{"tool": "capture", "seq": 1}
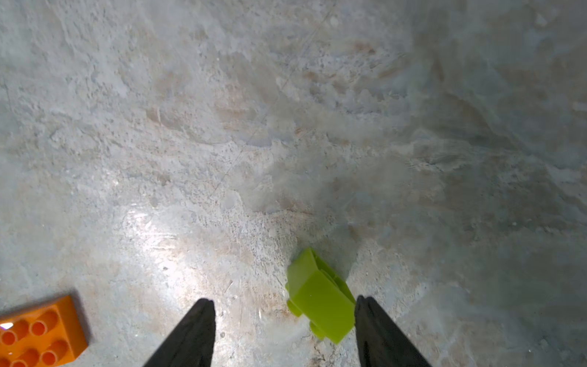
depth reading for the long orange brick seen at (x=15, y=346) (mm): 130
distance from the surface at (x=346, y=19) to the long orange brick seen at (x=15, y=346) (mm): 243
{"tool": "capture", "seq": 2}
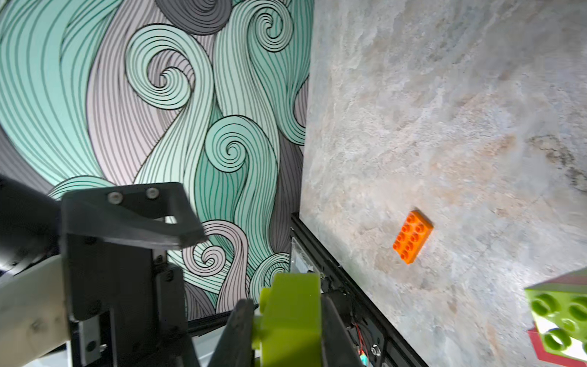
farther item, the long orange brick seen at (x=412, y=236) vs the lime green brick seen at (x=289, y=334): long orange brick
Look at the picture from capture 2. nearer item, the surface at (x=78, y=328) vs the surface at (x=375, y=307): surface at (x=78, y=328)
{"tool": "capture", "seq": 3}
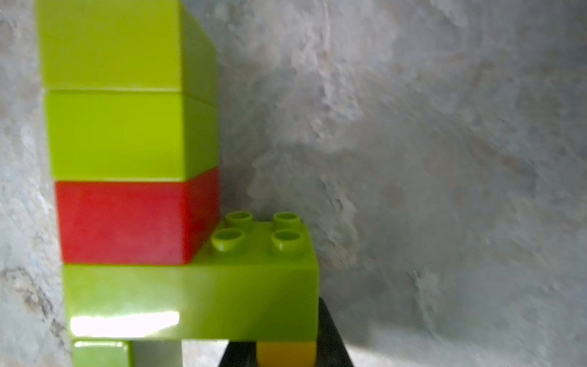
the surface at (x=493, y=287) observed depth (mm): 95
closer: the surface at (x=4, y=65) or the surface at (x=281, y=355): surface at (x=281, y=355)
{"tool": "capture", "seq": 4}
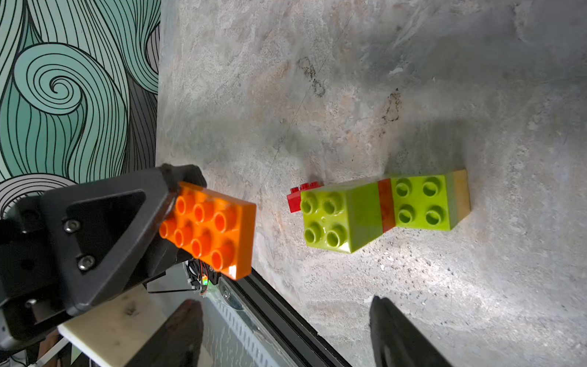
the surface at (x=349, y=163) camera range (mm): 254
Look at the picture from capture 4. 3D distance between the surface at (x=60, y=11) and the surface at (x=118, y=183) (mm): 606
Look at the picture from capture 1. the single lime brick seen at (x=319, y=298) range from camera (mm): 123
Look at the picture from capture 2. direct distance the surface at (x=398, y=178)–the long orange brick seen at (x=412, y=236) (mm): 76
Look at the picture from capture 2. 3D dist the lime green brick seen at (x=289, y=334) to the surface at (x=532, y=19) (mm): 297
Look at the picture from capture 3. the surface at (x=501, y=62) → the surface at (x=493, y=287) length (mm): 72
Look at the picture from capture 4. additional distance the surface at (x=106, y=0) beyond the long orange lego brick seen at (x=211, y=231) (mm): 398
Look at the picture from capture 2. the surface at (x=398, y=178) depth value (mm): 363
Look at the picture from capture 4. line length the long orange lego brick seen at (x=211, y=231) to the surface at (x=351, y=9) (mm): 230
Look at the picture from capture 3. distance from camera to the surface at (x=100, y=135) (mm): 58
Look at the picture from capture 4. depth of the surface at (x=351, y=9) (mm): 232
